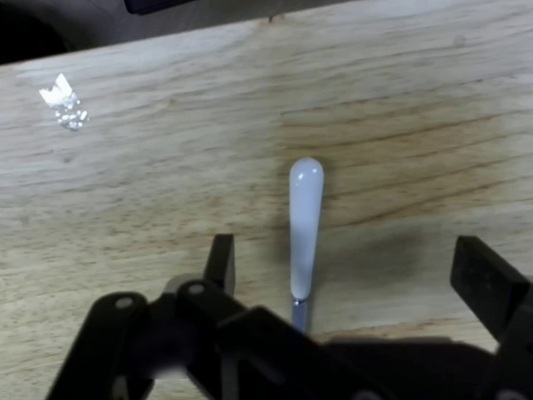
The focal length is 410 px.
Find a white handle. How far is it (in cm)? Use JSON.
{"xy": [305, 173], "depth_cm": 16.2}
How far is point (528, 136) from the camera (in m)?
0.162
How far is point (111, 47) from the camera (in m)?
0.158
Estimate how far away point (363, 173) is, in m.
0.168
